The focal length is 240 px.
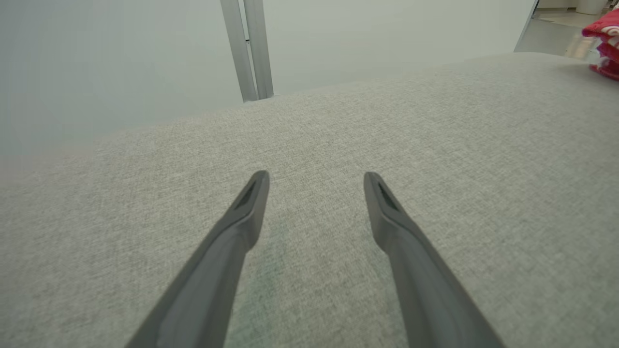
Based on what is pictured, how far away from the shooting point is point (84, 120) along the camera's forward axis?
44.8cm

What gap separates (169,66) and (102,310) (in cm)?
48.9

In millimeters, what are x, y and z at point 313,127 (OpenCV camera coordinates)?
(3, -33, 201)

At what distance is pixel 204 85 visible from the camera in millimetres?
505

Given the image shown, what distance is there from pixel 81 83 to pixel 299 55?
435mm

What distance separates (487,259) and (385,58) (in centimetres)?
66.2

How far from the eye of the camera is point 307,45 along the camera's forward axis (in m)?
0.548

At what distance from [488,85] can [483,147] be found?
0.147 meters

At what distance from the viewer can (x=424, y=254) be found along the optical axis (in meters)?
0.065

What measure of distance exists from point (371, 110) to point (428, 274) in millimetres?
182

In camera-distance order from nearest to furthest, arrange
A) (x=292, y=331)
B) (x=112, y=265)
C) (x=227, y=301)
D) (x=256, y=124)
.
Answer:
(x=227, y=301) → (x=292, y=331) → (x=112, y=265) → (x=256, y=124)

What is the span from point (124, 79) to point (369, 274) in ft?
1.815

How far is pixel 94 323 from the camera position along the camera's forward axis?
8.9 cm

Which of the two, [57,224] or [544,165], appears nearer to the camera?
[57,224]

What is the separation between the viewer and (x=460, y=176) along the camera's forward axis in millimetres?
145

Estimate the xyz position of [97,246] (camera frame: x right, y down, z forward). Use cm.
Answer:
(-10.9, 4.2, 11.6)

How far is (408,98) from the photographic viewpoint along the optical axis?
0.242 m

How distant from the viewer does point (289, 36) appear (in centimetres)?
52.2

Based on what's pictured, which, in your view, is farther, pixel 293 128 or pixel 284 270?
pixel 293 128

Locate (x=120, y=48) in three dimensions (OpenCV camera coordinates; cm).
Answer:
(-34.4, -21.3, 41.1)

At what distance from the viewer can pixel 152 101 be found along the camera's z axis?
1.579ft

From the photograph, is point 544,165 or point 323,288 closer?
point 323,288

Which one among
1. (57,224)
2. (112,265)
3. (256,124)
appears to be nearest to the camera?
(112,265)
